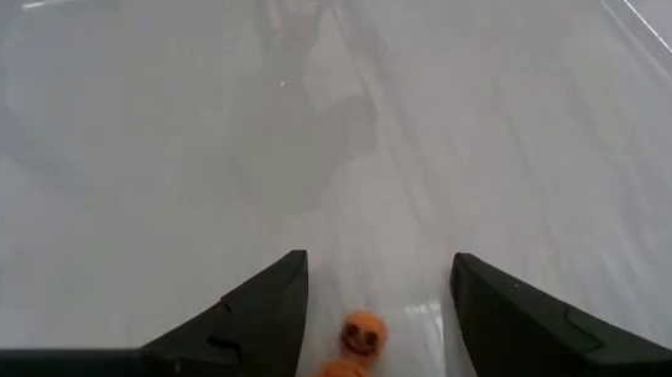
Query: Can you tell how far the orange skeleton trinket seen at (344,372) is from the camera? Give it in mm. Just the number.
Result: 95
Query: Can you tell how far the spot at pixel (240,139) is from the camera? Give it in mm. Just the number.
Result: 132
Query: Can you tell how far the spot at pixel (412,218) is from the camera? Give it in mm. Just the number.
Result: 119
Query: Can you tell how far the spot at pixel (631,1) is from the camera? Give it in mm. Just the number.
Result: 154
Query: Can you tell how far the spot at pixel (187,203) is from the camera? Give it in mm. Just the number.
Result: 123
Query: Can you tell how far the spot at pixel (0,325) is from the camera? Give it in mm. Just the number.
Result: 108
